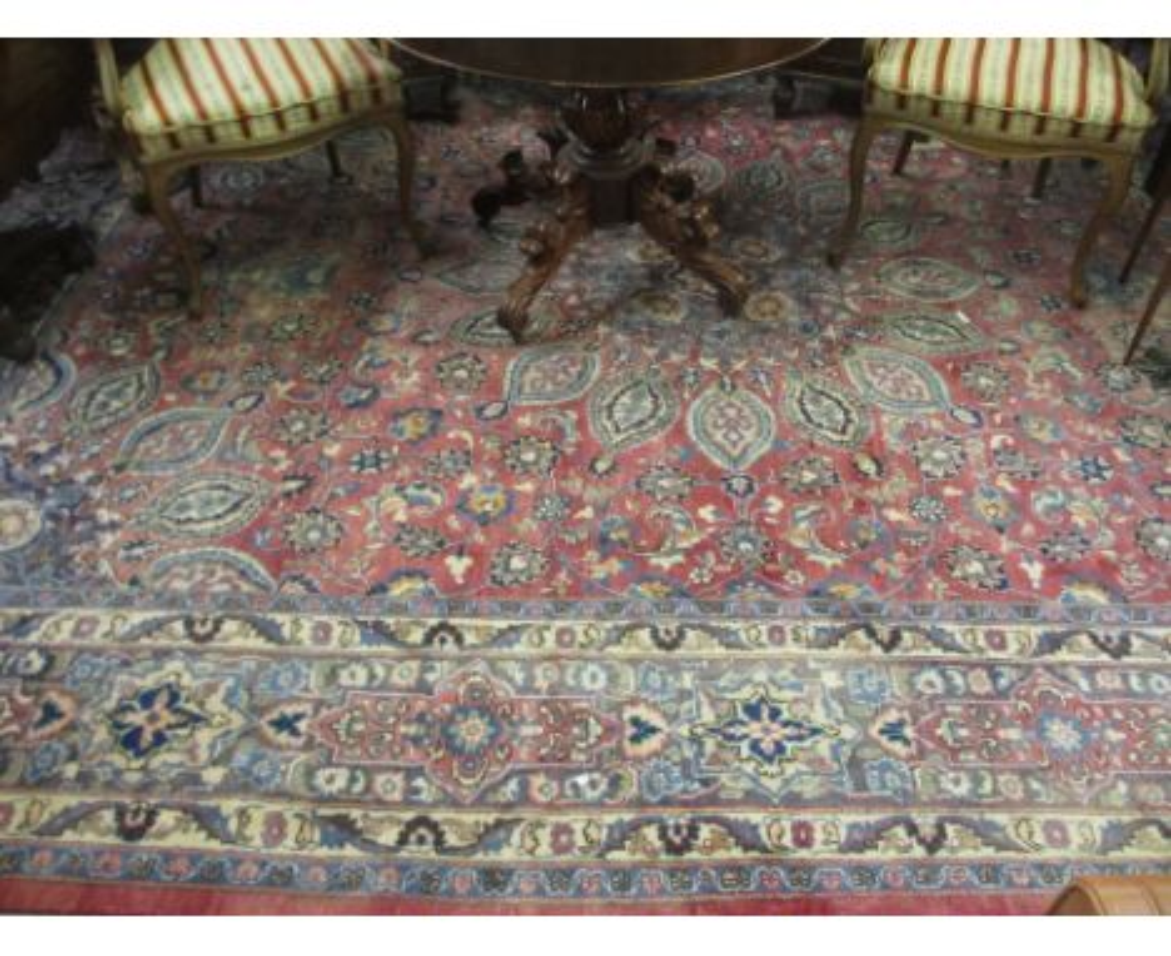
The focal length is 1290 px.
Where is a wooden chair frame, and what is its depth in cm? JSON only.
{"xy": [241, 153], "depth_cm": 226.2}
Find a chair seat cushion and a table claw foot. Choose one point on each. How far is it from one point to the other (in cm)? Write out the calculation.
Chair seat cushion: at (248, 91), depth ≈ 221.4 cm
Table claw foot: at (544, 256), depth ≈ 233.3 cm
Gap across the image ≈ 56.8 cm
Depth gap = 233.3 - 221.4 = 11.9 cm
Total distance = √(gap across the image² + depth gap²) = √(56.8² + 11.9²) = 58.0 cm
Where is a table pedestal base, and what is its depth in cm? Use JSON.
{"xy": [616, 198], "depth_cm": 239.8}
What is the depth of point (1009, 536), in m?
2.020
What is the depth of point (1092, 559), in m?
1.990
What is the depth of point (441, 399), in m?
2.249
